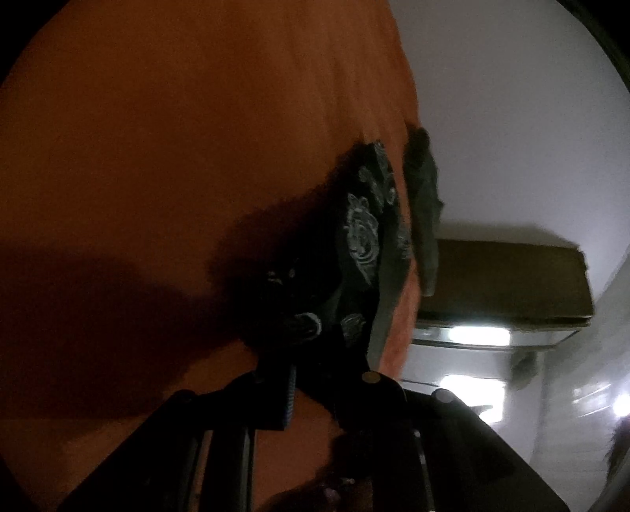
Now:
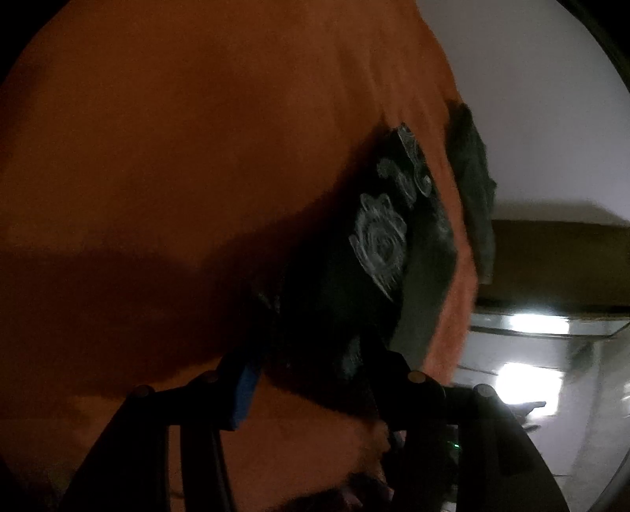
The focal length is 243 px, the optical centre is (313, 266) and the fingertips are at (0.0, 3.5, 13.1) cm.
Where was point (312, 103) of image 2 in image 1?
[310, 106]
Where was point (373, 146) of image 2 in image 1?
[352, 155]
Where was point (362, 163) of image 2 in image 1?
[345, 168]
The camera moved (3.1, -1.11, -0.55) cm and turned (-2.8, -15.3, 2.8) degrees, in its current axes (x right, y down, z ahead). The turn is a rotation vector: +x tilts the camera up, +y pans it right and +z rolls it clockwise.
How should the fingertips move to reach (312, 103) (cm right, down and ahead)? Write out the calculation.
In image 1: (310, 106)
Lens distortion: large, but it mostly cancels out here
Corrected for the turn = (310, 106) rotated by (2.8, 15.3, -2.8) degrees = (369, 82)
Parallax in x = 369 − 312 = 57 px
Pixels from centre = 369 − 313 = 56 px
Depth = (focal length × move right − pixels from centre × move ahead) ÷ parallax = (243 × 3.1 − 56 × (-0.55)) ÷ 57 = (753.3 − (-30.8)) ÷ 57 = 784.1 ÷ 57 = 13.8 cm
Right of the camera ≈ 0.0 cm
Down from the camera ≈ -11.0 cm
From the fingertips = (right, down, depth) − fingertips = (0.0, -11.0, 13.8) − (0.0, 3.5, 13.1) = (0.0, -14.5, 0.7) cm
Would closing now pinch that exact spot? no
